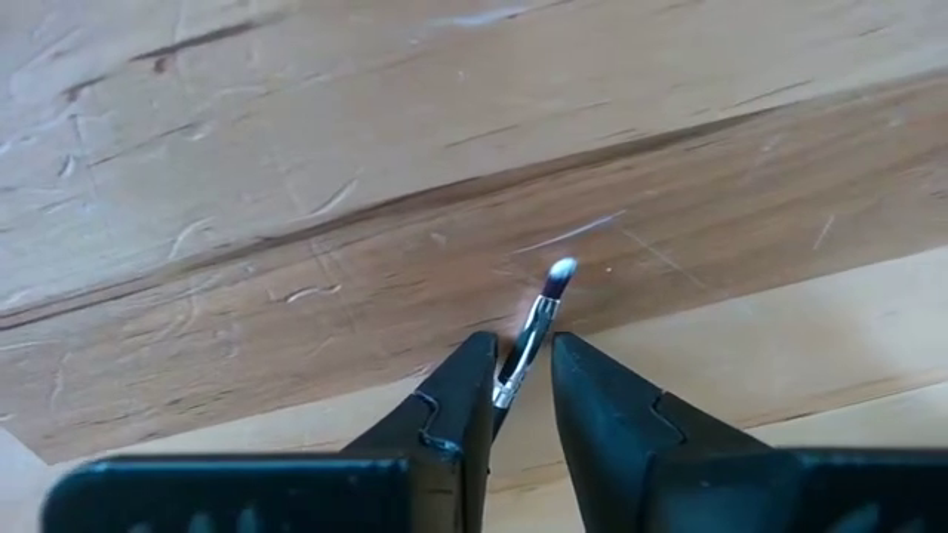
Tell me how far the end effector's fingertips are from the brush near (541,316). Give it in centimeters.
approx 1.1 cm

